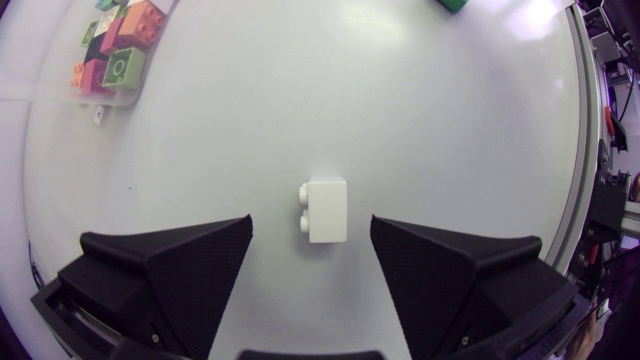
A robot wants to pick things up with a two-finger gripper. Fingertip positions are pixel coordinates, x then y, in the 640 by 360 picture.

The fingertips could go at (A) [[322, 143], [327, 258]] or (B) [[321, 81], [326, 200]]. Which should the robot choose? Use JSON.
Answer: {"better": "A", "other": "finger_hits_object"}

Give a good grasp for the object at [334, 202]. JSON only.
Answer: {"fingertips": [[285, 203], [359, 203]]}

